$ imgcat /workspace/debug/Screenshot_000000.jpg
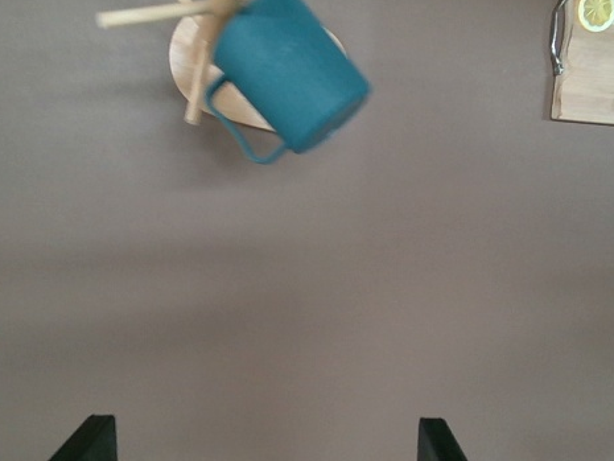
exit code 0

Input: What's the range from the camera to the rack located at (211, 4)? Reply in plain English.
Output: About 34.9 centimetres from the camera.
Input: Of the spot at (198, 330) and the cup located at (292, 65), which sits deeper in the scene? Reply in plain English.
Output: The spot at (198, 330) is farther.
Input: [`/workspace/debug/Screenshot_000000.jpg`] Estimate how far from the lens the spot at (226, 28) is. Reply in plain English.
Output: Depth: 35.6 centimetres.
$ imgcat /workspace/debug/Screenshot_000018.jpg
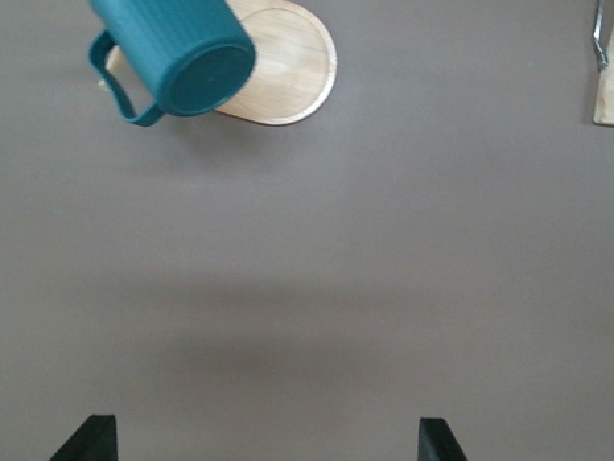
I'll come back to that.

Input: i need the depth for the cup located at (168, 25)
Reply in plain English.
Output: Somewhere near 31.3 centimetres.
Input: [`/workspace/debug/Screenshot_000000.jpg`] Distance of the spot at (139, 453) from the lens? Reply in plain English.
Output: 64.3 centimetres from the camera.
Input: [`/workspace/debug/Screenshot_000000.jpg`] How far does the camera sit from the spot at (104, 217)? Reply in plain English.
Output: I'd estimate 58.6 centimetres.
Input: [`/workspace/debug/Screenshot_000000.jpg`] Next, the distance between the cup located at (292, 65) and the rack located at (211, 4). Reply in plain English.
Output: Best guess: 6.9 centimetres.
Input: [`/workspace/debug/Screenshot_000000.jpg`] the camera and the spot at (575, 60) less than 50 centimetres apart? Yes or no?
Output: No
